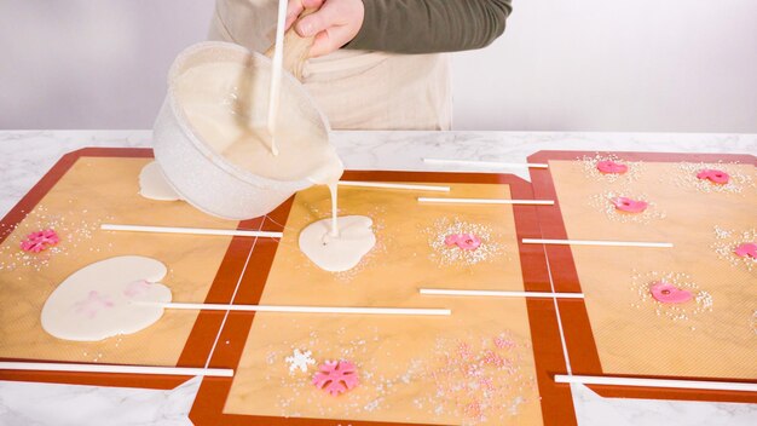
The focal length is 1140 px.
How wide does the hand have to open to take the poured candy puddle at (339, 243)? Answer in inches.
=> 3 in
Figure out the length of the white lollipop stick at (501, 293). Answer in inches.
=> 6 in
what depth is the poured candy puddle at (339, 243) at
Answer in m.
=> 1.10 m
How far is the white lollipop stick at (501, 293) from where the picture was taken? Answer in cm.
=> 104 cm
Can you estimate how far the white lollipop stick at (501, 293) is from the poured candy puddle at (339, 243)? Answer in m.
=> 0.17 m
